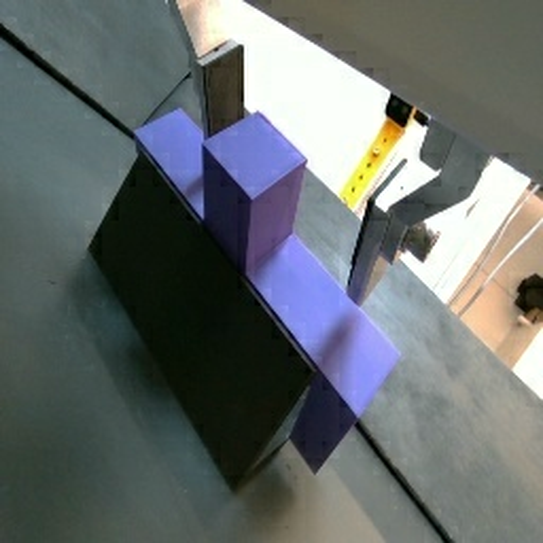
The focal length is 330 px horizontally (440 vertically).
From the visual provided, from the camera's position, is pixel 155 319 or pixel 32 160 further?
pixel 32 160

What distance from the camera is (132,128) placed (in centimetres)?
47.9

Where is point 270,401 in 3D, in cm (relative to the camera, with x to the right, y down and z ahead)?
(0.2, 3.8, 13.0)

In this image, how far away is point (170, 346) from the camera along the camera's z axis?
14.9 cm

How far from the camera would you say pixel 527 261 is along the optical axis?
179.6cm

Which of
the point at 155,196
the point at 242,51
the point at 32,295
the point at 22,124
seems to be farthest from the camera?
the point at 22,124

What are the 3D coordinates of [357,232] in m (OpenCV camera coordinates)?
(0.128, -0.043, 0.459)

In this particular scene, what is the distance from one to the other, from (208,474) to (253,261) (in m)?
0.066

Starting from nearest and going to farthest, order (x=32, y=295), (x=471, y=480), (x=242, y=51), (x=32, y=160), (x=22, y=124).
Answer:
(x=32, y=295) < (x=242, y=51) < (x=32, y=160) < (x=22, y=124) < (x=471, y=480)

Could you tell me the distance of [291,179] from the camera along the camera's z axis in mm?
131

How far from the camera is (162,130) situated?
0.182 metres

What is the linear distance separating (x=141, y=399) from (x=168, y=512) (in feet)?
0.118

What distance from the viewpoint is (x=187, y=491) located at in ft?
0.369

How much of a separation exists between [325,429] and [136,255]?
108mm

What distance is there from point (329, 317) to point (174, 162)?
0.098 meters

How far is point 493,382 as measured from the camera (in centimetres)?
37.4

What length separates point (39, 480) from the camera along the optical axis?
0.262ft

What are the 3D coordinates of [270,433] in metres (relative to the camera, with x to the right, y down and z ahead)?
(0.002, 0.046, 0.128)

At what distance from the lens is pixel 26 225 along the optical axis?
0.147 m

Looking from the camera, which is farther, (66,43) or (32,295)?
(66,43)

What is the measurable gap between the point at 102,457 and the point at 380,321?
352 millimetres

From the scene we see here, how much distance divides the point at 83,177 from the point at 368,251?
8.43 inches
